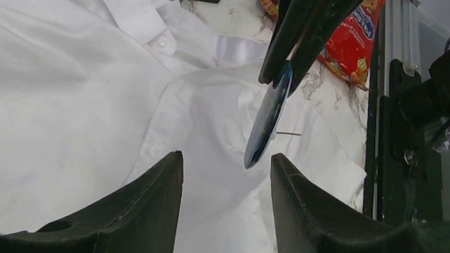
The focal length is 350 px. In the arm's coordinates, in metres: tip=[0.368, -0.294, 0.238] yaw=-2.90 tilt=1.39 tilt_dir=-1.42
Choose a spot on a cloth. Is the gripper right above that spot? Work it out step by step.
Cloth: pixel (73, 91)
Where the gripper would land: (225, 160)
Gap right in the picture ≈ -0.073 m
Gap up in the picture ≈ 0.125 m
Picture right, in the arm's axes = (cos(yaw), sin(yaw)) = (cos(-2.90), sin(-2.90)) = (-0.971, -0.239)
Picture up, in the arm's axes = (-sin(yaw), cos(yaw)) = (0.239, -0.971)
Move = gap right × picture right + gap up × picture up = -0.073 × (-0.971, -0.239) + 0.125 × (0.239, -0.971) = (0.101, -0.104) m
Target = tip + move = (0.368, -0.294) + (0.101, -0.104) = (0.469, -0.398) m
Length of the move = √(0.101² + (-0.104)²) = 0.145 m
Lined up (within 0.02 m)? 0.145 ≥ 0.02, so no
